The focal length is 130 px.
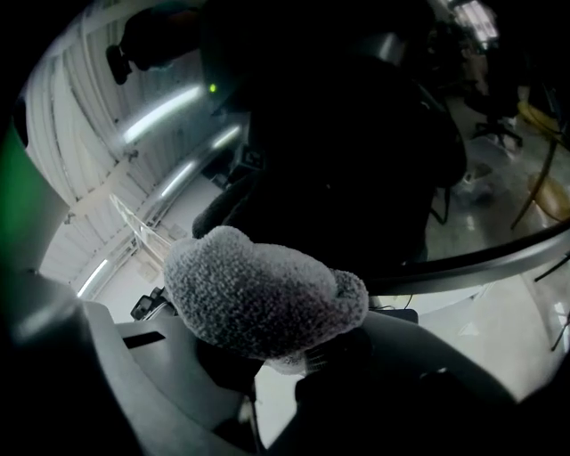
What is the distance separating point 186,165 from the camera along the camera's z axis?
9.960 ft

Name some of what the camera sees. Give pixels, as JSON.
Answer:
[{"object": "bunched grey cloth", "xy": [263, 293]}]

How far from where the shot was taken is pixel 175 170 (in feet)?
9.34
